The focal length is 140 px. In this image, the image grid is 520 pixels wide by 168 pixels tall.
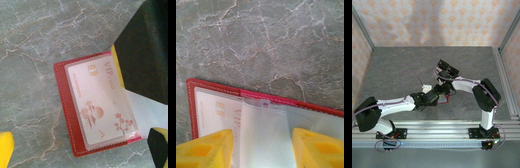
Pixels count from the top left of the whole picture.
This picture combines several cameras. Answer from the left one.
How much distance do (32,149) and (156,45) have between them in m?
0.150

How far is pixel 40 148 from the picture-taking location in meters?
0.147

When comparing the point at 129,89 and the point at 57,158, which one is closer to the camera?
the point at 129,89

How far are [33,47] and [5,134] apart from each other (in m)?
0.111

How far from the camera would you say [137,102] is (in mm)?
151

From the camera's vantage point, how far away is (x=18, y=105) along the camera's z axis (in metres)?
0.153

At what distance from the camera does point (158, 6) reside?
0.247 feet

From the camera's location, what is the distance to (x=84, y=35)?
0.556ft

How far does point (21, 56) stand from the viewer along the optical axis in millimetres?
162

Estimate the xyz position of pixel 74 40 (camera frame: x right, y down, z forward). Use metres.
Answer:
(-0.012, -0.053, 0.168)

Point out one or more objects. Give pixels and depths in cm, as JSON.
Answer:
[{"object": "VIP card", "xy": [102, 105], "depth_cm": 14.7}]

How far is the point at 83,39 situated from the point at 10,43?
89 millimetres

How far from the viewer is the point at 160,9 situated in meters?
0.076

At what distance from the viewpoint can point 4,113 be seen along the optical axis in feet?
0.494

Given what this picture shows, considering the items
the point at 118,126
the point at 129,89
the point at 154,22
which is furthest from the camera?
the point at 118,126

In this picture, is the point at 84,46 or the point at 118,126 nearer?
the point at 118,126

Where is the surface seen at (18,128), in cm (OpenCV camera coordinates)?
(-7.2, 5.0, 14.9)

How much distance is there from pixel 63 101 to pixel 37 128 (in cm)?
4.2
